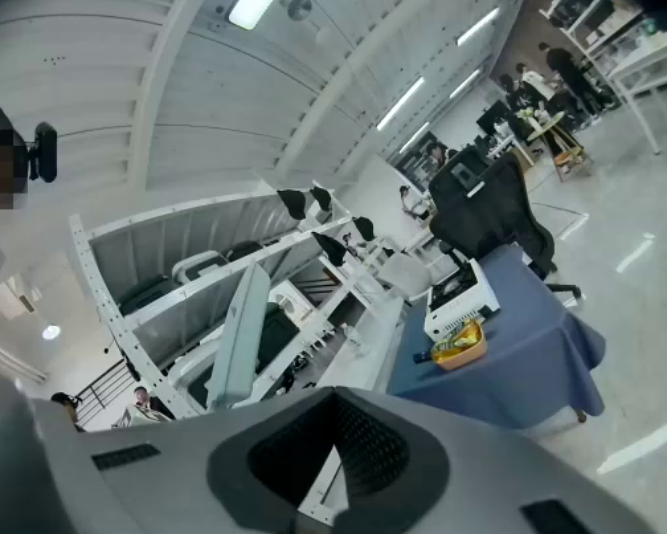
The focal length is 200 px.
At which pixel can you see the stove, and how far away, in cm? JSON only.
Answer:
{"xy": [463, 294], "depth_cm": 61.9}

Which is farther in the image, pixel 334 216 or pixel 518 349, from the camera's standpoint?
pixel 334 216

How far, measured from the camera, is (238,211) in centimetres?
127.4

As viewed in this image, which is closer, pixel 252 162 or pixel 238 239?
pixel 238 239

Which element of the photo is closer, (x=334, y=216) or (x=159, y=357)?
(x=159, y=357)

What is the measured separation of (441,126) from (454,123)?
348 mm

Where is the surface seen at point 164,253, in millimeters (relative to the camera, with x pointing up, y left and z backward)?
(99, 950, -948)

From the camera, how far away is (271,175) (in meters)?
2.725

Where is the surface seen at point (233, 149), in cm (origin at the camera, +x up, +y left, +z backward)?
(137.3, 113.7, -204.1)

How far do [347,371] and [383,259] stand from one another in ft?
3.960

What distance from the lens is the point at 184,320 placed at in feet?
2.543

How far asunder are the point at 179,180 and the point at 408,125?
5.329 meters

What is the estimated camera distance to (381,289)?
2317mm

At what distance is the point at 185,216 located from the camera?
0.914 m

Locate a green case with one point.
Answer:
(234, 321)

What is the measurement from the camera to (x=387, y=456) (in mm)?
56

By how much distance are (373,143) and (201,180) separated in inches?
157.39

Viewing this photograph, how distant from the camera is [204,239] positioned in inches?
46.46

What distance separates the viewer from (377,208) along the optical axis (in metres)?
5.171
